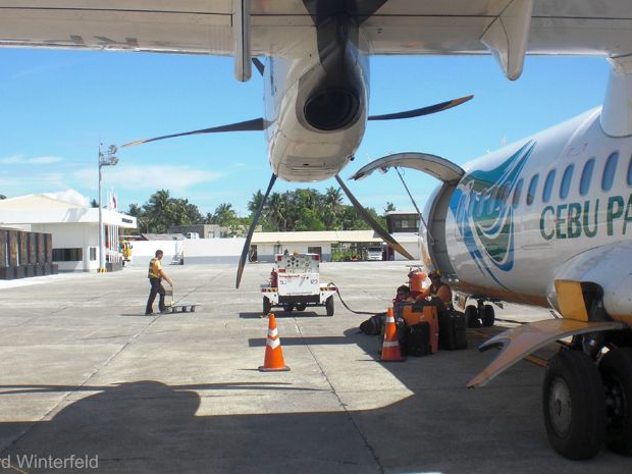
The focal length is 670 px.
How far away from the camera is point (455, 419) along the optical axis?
687cm

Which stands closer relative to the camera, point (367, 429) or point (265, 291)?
point (367, 429)

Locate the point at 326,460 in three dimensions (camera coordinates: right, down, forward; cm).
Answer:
(9, 189, 569)

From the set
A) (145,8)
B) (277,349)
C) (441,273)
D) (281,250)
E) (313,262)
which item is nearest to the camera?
(145,8)

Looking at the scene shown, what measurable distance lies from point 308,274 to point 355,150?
37.3 feet

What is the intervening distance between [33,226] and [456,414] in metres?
51.9

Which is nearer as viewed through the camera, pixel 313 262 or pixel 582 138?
pixel 582 138

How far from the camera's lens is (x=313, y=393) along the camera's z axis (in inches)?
321

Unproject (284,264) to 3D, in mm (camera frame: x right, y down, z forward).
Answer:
(-808, 717, 17485)

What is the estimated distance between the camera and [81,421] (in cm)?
707

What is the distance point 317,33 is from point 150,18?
1330 mm

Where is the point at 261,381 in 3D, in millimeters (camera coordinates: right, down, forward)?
(-724, 1926, 8935)

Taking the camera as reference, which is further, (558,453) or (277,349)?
(277,349)

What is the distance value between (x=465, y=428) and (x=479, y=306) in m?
7.77

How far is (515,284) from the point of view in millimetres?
9438

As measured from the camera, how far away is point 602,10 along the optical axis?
5.34 m

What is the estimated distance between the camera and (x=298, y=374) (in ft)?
30.8

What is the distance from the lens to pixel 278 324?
15712mm

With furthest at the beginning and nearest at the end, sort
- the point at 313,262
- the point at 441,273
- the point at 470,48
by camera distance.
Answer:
the point at 313,262 → the point at 441,273 → the point at 470,48

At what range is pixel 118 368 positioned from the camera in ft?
33.5

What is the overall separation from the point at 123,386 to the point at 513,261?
5.48m

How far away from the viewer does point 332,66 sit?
525cm

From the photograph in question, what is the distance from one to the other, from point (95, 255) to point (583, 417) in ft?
176
